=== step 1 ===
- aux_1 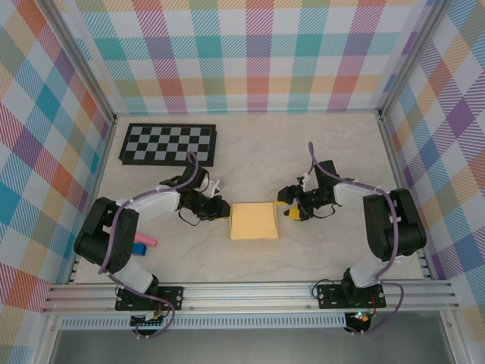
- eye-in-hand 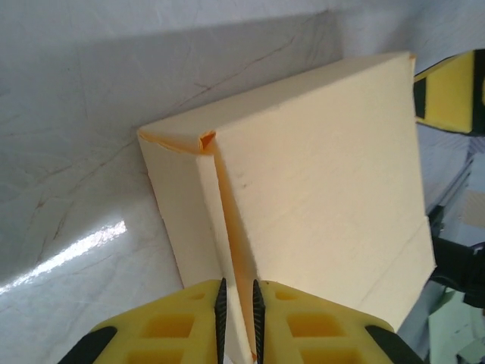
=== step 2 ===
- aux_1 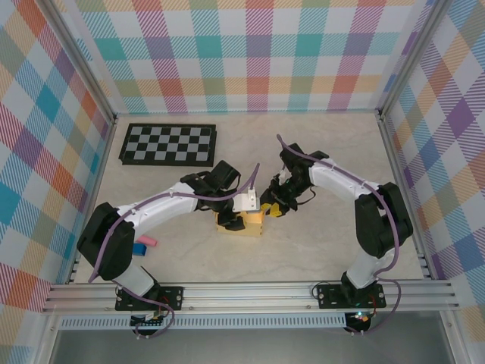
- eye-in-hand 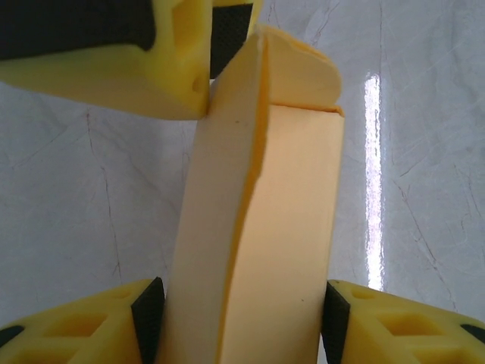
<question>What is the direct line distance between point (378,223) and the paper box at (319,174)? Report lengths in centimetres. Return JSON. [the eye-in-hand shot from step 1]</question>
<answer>{"result_cm": 6.2}</answer>
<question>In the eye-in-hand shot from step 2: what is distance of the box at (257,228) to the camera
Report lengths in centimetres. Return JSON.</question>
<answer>{"result_cm": 7.3}</answer>
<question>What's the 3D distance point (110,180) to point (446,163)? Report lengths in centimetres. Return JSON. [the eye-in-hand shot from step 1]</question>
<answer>{"result_cm": 51.5}</answer>
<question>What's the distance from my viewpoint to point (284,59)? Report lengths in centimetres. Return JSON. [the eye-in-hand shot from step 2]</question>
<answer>{"result_cm": 6.2}</answer>
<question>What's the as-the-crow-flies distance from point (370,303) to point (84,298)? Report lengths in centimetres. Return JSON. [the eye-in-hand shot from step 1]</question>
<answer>{"result_cm": 13.9}</answer>
